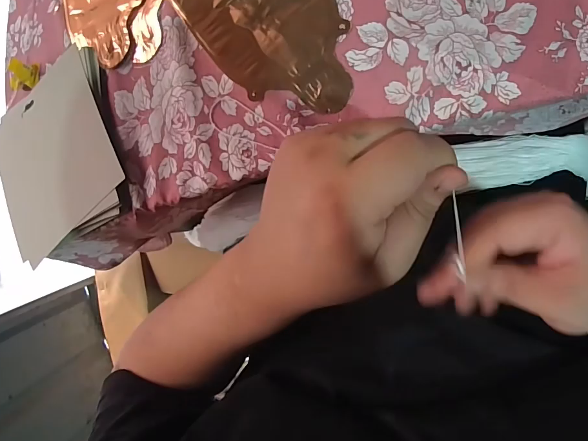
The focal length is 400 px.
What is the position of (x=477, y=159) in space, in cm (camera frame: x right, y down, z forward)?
(22.4, -7.6, 44.7)

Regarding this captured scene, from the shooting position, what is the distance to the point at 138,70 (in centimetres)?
34.6

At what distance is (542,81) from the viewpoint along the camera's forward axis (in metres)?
0.26

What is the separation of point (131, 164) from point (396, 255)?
0.27m

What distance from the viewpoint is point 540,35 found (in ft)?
0.83

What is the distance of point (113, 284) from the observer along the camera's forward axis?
98.8 cm

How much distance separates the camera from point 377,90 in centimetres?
29.7

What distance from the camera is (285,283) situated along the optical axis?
0.719 feet

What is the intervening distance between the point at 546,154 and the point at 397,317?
318mm

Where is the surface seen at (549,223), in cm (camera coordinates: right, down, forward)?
(14.0, 0.3, 18.8)

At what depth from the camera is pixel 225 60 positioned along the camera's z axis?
323mm

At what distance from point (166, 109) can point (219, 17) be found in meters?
0.10

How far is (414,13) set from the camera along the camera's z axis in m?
0.28

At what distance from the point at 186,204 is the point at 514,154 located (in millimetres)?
414

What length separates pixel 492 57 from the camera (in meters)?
0.27

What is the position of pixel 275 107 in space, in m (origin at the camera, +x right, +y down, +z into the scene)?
(-0.018, -0.091, 0.316)
